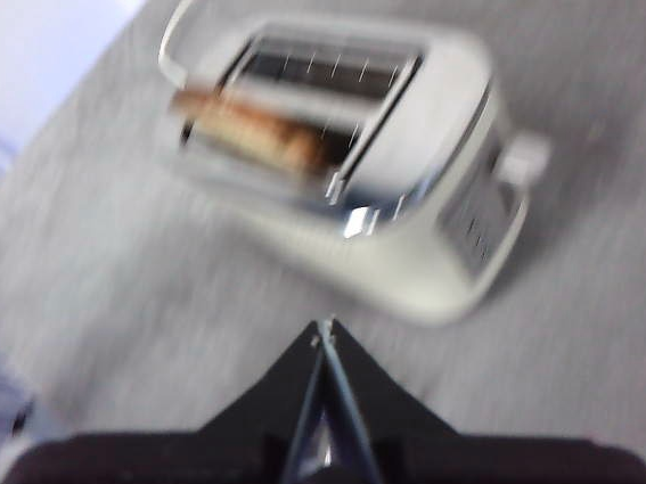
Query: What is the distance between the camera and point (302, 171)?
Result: Along the camera's viewing axis, point (302, 171) is 31.1 centimetres out.
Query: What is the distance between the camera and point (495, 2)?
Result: Along the camera's viewing axis, point (495, 2) is 55.5 centimetres out.
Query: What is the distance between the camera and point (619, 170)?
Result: Along the camera's viewing axis, point (619, 170) is 41.1 centimetres out.
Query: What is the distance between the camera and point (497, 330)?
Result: Along the camera's viewing axis, point (497, 330) is 39.7 centimetres out.
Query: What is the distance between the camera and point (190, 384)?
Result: Along the camera's viewing axis, point (190, 384) is 50.1 centimetres out.
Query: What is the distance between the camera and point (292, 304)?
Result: Along the camera's viewing axis, point (292, 304) is 49.2 centimetres out.
